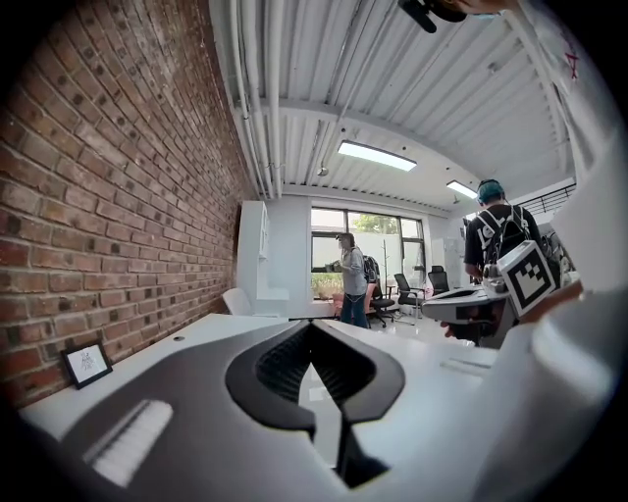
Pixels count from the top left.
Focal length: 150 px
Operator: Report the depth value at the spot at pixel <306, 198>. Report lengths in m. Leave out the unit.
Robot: 3.234
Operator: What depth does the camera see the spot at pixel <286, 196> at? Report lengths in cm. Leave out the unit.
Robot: 312.7
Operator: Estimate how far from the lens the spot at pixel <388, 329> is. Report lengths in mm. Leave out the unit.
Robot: 2335
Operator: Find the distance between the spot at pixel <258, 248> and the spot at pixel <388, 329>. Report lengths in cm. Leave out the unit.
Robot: 256.5
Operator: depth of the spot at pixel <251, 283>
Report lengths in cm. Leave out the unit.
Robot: 154.5
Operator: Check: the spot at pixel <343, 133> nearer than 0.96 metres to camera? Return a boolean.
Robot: False
